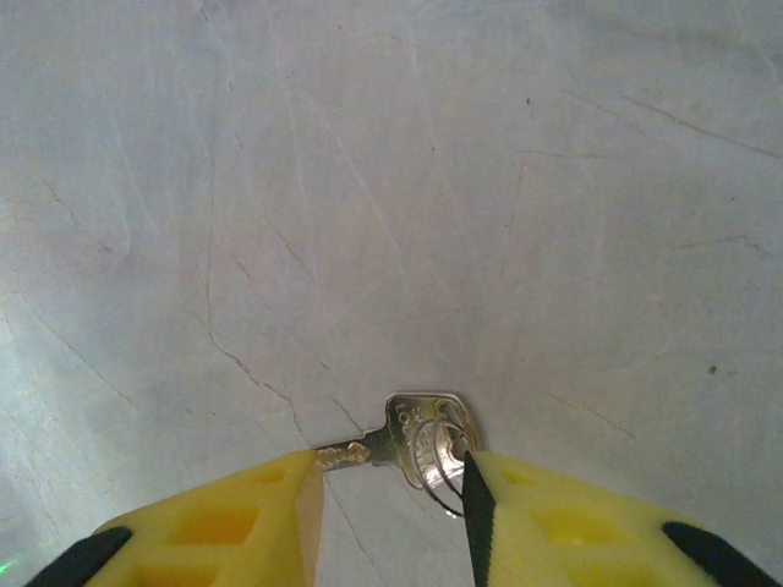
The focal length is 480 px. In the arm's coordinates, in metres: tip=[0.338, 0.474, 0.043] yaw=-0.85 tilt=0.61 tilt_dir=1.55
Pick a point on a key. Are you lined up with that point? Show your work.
Key: at (422, 439)
Going straight down, the gripper lands at: (442, 434)
Error right in the picture ≈ -0.006 m
Error up in the picture ≈ -0.002 m
Picture right, in the arm's axes = (cos(yaw), sin(yaw)) = (cos(-0.85), sin(-0.85)) = (0.660, -0.751)
Picture up, in the arm's axes = (-sin(yaw), cos(yaw)) = (0.751, 0.660)
Move = error right × picture right + error up × picture up = -0.006 × (0.660, -0.751) + (-0.002) × (0.751, 0.660) = (-0.005, 0.003) m
Goal = tip + move = (0.338, 0.474) + (-0.005, 0.003) = (0.333, 0.477) m
Distance to move = √((-0.005)² + 0.003²) = 0.006 m
Lined up (within 0.02 m)? 0.006 < 0.02, so yes
